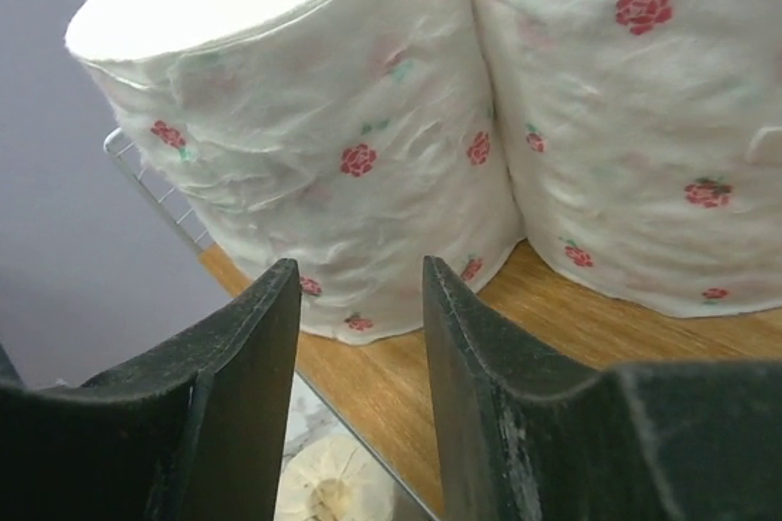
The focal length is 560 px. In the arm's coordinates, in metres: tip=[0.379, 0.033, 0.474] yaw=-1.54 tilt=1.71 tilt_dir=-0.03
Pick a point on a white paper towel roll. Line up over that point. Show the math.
White paper towel roll: at (284, 57)
Going straight down, the gripper lands at: (413, 357)
Gap right in the image ~ 0.009 m, after correcting for the viewing angle (in raw pixels, the point is left of the landing spot)
Gap up in the image ~ 0.007 m
Image right, in the arm's axes = (cos(yaw), sin(yaw)) = (cos(-1.54), sin(-1.54)) = (0.031, -1.000)
Image up, in the arm's axes = (-sin(yaw), cos(yaw)) = (1.000, 0.031)
Move = gap right * image right + gap up * image up = 0.009 * (0.031, -1.000) + 0.007 * (1.000, 0.031) = (0.007, -0.009) m
Target = tip + move = (0.379, 0.033) + (0.007, -0.009) = (0.386, 0.024) m
Length of the move = sqrt(0.007**2 + (-0.009)**2) = 0.011 m
Lined up before the move (within 0.02 m)? 0.011 < 0.02, so yes
